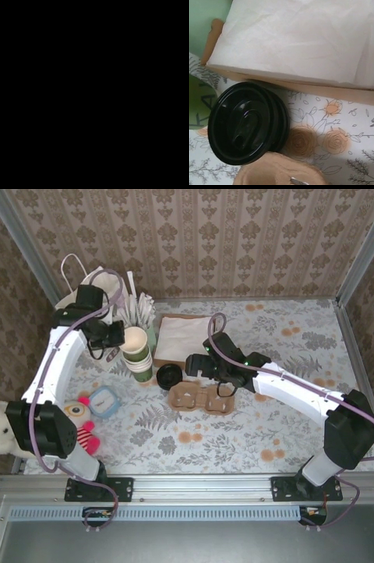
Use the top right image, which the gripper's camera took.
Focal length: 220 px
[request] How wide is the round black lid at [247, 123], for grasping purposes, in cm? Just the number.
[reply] 9.2
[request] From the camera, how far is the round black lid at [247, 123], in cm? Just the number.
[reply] 25.3
